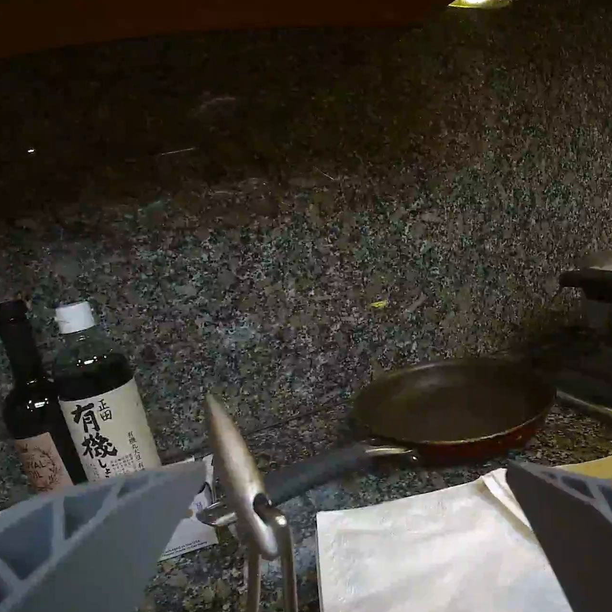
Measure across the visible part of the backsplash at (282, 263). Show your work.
Physical size ≈ 44.2 cm
Opposite edges: (209, 34), (326, 399)
Size in the image = √((326 − 209)² + (399 − 34)²) = 383 px
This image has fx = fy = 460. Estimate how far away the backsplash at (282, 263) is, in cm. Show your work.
Depth = focal length × physical size / size in the image = 460 × 44.2 / 383 = 53.1 cm
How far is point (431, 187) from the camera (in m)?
0.603
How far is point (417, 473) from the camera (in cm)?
42.8
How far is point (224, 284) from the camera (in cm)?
51.9
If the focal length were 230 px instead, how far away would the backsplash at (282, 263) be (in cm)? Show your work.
Depth = focal length × physical size / size in the image = 230 × 44.2 / 383 = 26.5 cm
